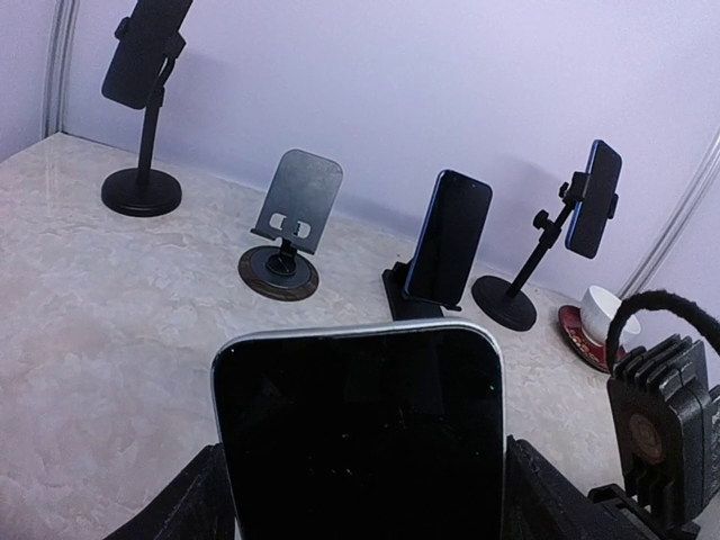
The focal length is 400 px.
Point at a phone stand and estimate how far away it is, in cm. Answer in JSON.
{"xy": [294, 216], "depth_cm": 40.1}
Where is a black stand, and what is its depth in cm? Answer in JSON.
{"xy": [501, 298], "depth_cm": 56.6}
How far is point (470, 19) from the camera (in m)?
0.477
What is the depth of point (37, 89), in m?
0.461
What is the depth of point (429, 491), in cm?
8.3
